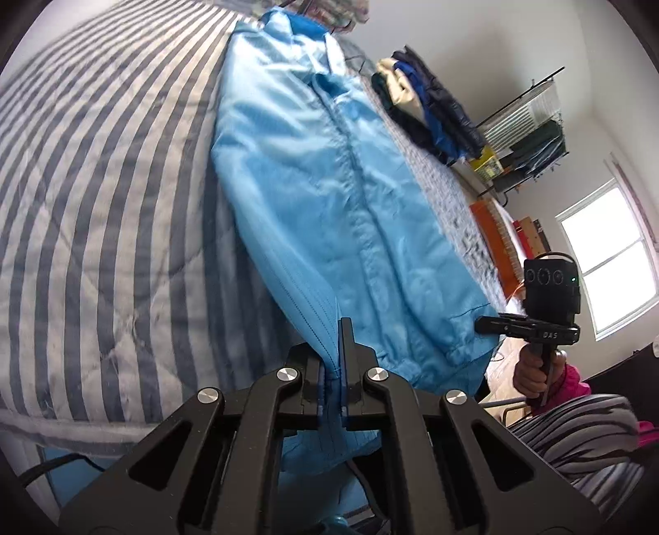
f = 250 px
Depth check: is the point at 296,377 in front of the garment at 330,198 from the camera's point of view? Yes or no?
yes

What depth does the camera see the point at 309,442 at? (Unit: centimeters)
Looks like 10.8 cm.

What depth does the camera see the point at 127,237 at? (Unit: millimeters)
114 mm, roughly.

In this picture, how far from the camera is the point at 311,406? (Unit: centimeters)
It's about 7.0 cm away.

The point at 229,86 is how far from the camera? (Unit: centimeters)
It's roughly 19.5 cm from the lens.

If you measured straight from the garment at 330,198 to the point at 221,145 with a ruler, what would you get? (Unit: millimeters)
I get 107 mm.

